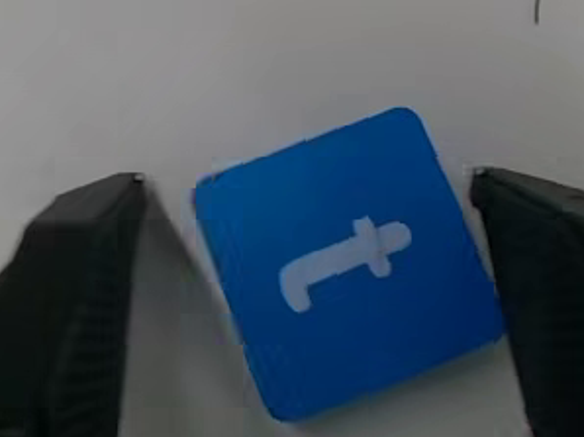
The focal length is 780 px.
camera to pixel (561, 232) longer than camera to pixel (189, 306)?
No.
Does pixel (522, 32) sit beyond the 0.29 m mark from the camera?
No.
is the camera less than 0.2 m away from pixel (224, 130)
Yes.
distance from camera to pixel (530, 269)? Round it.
It's 0.09 m away.
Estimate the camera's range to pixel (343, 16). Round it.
About 0.11 m.
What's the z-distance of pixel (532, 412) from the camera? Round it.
Approximately 0.10 m.
